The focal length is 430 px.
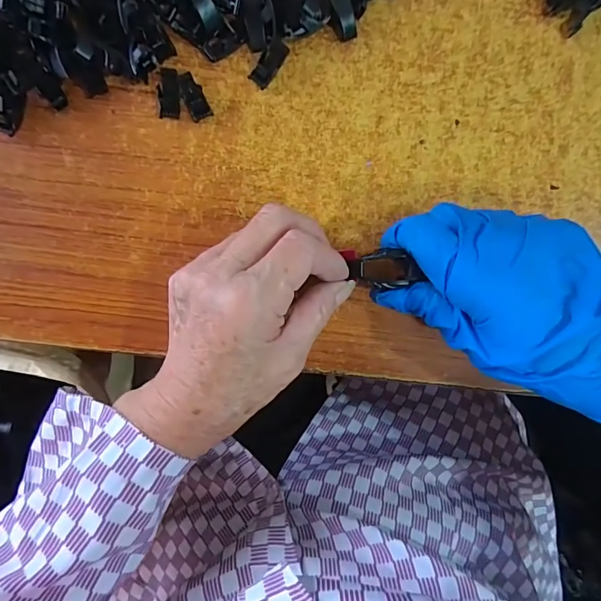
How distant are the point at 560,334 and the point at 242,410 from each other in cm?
15.3

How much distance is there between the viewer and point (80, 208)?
0.255 meters

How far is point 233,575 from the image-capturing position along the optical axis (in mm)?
241

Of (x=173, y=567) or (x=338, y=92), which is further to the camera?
(x=173, y=567)

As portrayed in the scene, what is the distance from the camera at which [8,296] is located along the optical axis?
0.842ft

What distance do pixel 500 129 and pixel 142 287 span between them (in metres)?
0.237

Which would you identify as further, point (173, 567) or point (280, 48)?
point (173, 567)

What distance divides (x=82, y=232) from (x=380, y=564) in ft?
0.862

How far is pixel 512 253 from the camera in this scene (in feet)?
0.662

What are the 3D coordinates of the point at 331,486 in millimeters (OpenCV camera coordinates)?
(21, 129, 295)

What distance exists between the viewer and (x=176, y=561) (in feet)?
1.003

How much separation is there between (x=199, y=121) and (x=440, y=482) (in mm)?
304

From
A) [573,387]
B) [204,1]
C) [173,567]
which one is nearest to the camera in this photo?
[573,387]

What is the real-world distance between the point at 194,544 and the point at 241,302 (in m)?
0.213

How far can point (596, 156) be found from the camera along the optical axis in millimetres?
262

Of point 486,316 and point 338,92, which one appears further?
point 338,92

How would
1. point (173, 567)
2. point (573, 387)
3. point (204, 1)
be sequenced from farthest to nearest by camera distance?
point (173, 567), point (204, 1), point (573, 387)

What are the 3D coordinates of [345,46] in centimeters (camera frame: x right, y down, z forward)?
(2.7, -15.0, 25.4)

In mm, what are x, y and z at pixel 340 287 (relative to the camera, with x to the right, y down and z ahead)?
(22, -7, 235)

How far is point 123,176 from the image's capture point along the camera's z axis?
0.254 meters

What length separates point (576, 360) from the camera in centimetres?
19.5

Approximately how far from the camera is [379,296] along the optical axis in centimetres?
23.4

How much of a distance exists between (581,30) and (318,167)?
174 mm
